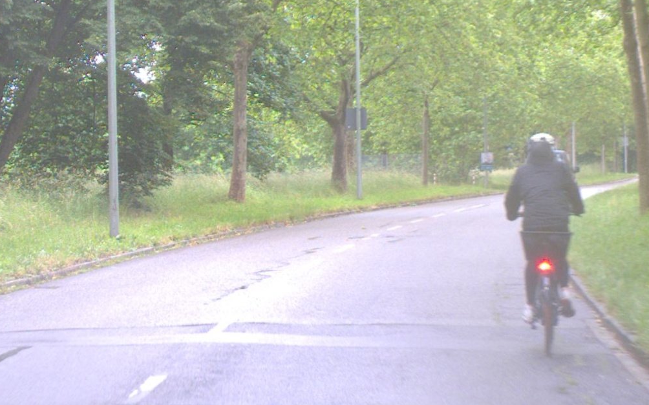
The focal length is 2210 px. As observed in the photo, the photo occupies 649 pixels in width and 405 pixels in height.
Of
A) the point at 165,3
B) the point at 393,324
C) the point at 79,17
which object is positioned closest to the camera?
the point at 393,324

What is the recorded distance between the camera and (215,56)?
50.2 m

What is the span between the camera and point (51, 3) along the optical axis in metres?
52.7

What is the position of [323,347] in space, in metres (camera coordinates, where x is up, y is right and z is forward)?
(-1.20, -0.01, 18.41)

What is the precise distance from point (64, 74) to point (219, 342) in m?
33.8

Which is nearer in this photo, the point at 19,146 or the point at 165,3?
the point at 165,3

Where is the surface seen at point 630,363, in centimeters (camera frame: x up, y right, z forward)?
(-127, 242, 1753)

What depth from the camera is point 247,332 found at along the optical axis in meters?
19.9

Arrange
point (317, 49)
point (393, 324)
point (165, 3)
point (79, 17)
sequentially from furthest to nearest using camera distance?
point (317, 49) > point (79, 17) > point (165, 3) > point (393, 324)

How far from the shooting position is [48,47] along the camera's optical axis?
160 ft

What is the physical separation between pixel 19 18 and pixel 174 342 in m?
29.1

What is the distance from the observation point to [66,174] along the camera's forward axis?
5626 cm

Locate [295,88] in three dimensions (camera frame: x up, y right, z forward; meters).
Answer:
(3.87, -1.00, 75.51)

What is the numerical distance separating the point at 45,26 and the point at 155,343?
30.8 metres

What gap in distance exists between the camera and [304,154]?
77806 millimetres

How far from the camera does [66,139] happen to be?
5646 cm

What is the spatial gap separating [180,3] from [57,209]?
6.30 m

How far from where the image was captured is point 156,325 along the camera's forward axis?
2137 cm

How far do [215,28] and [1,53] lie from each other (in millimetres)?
4783

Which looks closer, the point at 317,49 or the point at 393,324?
the point at 393,324

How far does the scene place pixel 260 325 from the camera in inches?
824

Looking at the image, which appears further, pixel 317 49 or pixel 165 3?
pixel 317 49

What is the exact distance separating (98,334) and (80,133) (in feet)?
117
